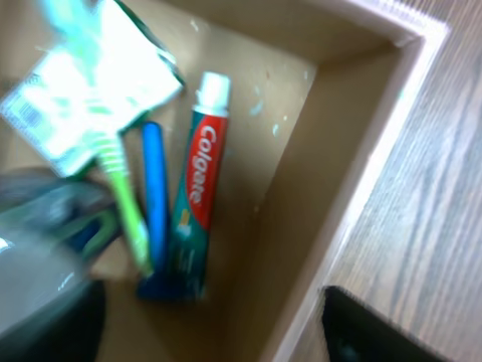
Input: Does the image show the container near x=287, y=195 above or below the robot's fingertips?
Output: Above
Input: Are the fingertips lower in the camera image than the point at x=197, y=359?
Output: No
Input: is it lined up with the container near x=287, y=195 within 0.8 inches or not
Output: No
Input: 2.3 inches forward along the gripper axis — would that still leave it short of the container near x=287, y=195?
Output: Yes
